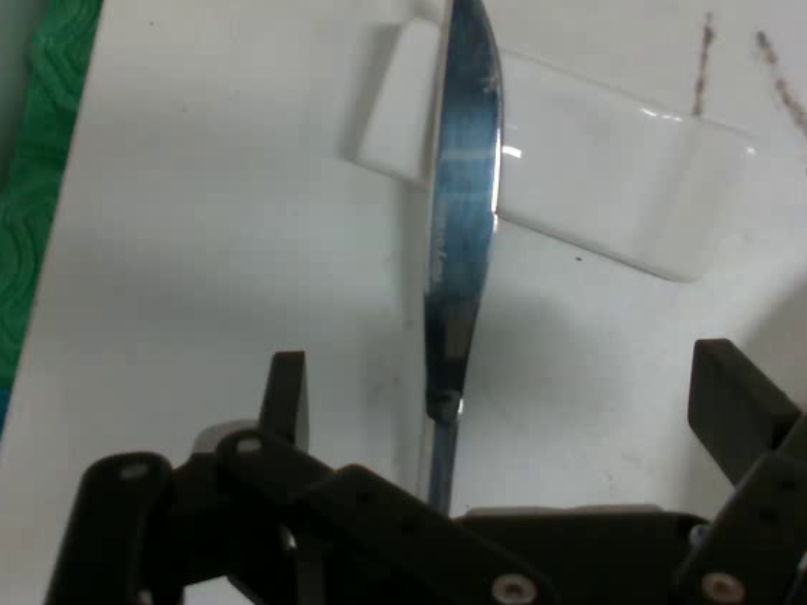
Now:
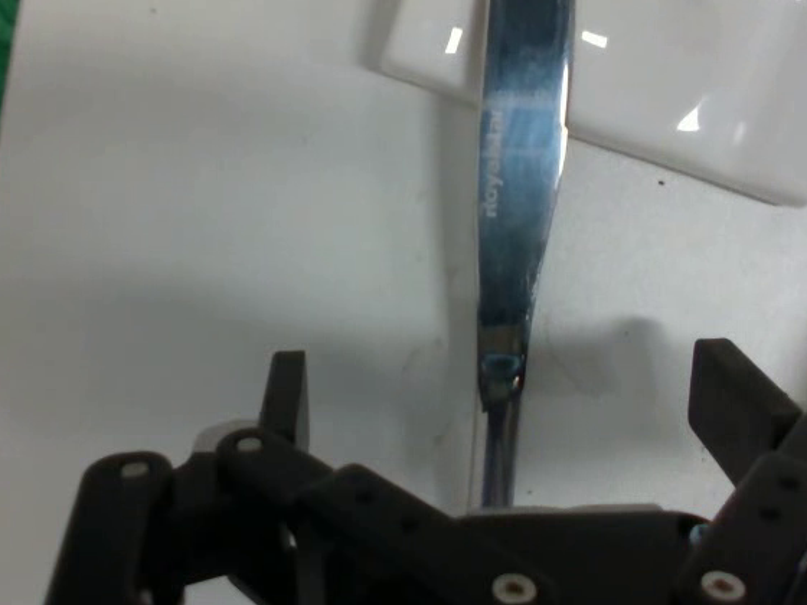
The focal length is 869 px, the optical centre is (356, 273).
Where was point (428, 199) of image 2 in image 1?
[392, 263]
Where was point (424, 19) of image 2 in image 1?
[389, 125]
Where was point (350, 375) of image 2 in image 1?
[324, 402]
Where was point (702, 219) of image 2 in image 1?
[610, 289]
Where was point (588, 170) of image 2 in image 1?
[517, 246]
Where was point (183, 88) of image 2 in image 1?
[203, 169]
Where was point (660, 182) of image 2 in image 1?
[578, 258]
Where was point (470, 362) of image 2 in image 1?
[421, 396]
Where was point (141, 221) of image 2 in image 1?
[164, 271]
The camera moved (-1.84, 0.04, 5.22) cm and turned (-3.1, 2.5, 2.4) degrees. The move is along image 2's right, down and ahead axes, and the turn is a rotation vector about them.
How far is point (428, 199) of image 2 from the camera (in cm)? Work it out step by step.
Same point in image 1: (392, 263)
Lens distortion: small
Without the rotation = (392, 263) rotated by (3.1, -2.5, -2.4) degrees = (353, 215)
Disparity in x = 353 - 428 = -75 px
Pixels from centre = 353 - 356 = -3 px
Depth = (focal length * move right - pixels from centre * move ahead) / disparity = (869 * (-1.84) - (-3) * 5.22) / (-75) = (-1598.96 - (-15.66)) / (-75) = -1583.3 / (-75) = 21.1 cm
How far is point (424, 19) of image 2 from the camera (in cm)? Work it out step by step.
Same point in image 1: (389, 125)
Lens distortion: small
Without the rotation = (389, 125) rotated by (3.1, -2.5, -2.4) degrees = (344, 76)
Disparity in x = 344 - 424 = -80 px
Pixels from centre = 344 - 356 = -12 px
Depth = (focal length * move right - pixels from centre * move ahead) / disparity = (869 * (-1.84) - (-12) * 5.22) / (-80) = (-1598.96 - (-62.64)) / (-80) = -1536.32 / (-80) = 19.2 cm
